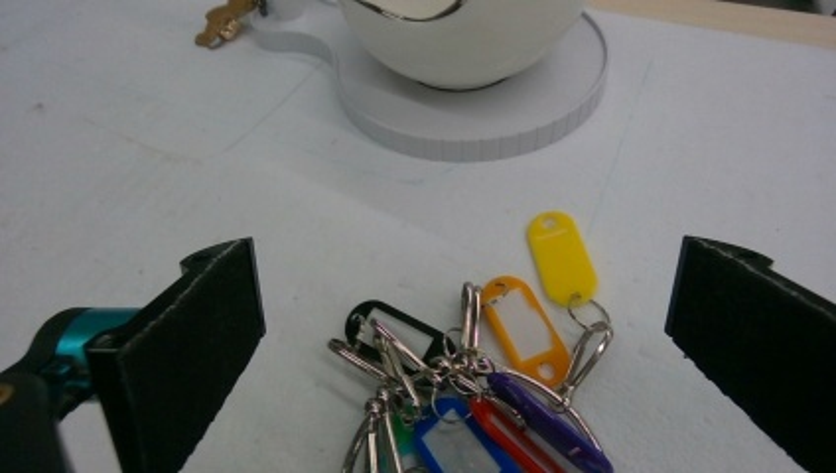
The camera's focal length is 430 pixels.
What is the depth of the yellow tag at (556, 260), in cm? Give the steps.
Physical span ~ 2.2 cm
Endpoints: (539, 267), (585, 249)
Span in the image = sqrt((585 - 539)**2 + (267 - 249)**2) = 49 px
Distance = focal length * physical span / span in the image = 430 * 2.2 / 49 = 19.3 cm
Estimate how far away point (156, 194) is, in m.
0.24
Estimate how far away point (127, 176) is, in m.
0.25
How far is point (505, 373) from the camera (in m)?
0.15
